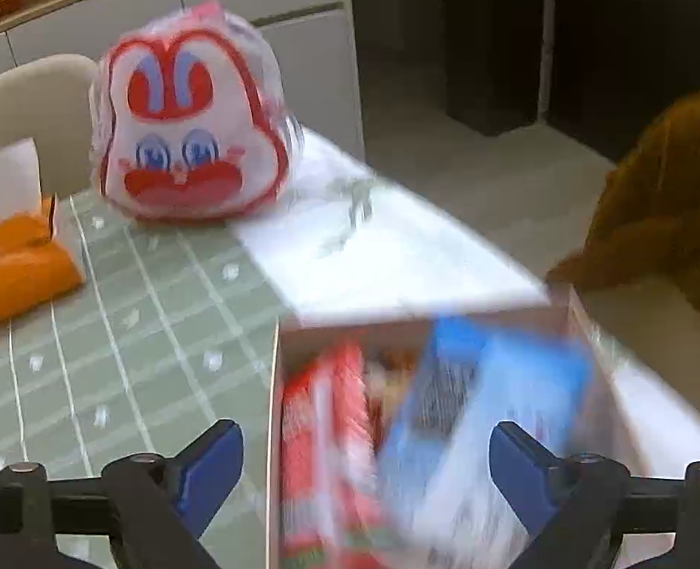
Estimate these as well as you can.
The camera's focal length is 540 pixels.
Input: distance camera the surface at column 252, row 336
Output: 439 mm
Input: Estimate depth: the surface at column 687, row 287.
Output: 601 mm
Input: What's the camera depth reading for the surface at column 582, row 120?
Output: 2140 mm
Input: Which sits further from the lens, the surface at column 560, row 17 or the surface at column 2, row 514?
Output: the surface at column 560, row 17
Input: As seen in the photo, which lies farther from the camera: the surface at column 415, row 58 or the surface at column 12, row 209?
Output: the surface at column 415, row 58
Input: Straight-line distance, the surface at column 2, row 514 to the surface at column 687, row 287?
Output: 716 mm
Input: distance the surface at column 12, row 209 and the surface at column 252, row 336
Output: 280 mm
